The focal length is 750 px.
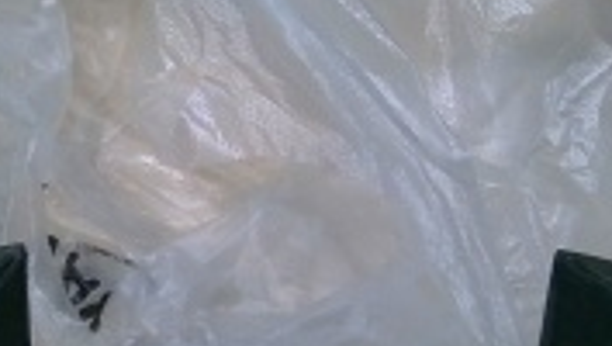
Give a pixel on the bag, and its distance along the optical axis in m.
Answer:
(257,133), 0.215 m

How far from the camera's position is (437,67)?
22.0 centimetres

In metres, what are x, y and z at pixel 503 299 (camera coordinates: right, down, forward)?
(0.045, 0.029, 0.178)

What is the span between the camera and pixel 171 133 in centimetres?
21.5

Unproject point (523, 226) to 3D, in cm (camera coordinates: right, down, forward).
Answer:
(5.3, 1.4, 19.3)

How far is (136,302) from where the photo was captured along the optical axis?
0.586 ft

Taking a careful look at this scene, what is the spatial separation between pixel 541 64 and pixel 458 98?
0.075 ft

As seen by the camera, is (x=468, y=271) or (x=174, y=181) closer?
(x=468, y=271)

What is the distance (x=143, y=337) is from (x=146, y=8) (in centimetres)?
10.3

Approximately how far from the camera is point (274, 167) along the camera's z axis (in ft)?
0.684

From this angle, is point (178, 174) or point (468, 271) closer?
point (468, 271)

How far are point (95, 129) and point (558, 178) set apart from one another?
0.125 meters

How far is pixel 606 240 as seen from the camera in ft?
0.611

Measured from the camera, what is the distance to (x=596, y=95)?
20.3 cm

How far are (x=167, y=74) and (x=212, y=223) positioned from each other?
53 millimetres

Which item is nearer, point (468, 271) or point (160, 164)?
point (468, 271)

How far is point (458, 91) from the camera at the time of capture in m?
0.215

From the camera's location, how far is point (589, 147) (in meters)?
0.199
